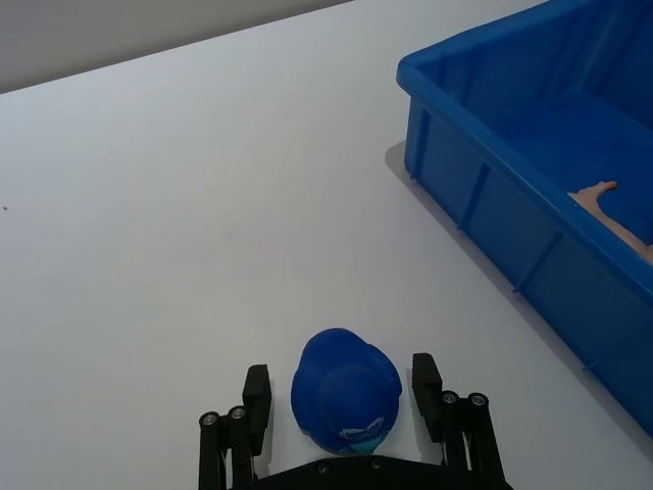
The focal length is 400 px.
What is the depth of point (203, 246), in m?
0.235
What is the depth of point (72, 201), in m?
0.256
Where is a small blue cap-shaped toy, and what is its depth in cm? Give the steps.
Position in the image: (344, 388)
Edge pixels: (298, 365), (392, 426)
Apparent size = sqrt((392 - 298)^2 + (426 - 365)^2) = 112 px
Actual size: about 4.6 cm
Depth = focal length * actual size / apparent size = 400 * 4.6 / 112 = 16.4 cm
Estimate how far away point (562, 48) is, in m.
0.258
